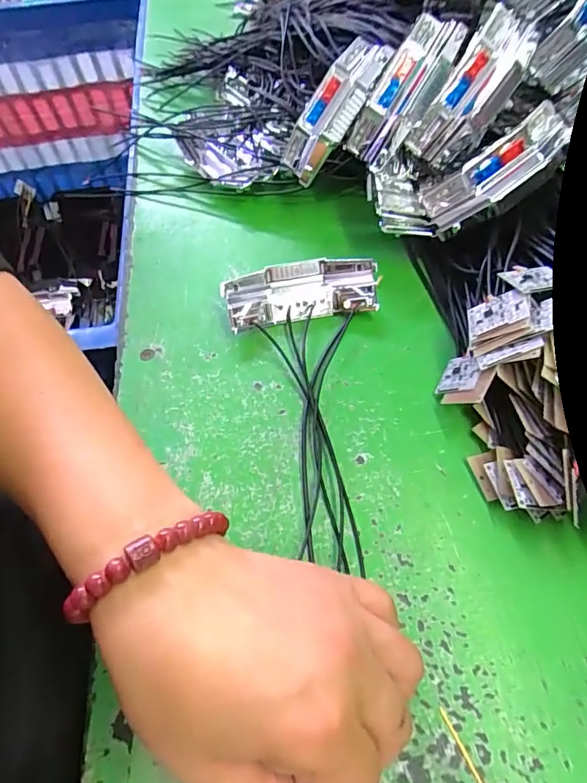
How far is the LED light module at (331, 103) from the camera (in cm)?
32.9
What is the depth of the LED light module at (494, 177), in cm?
29.7
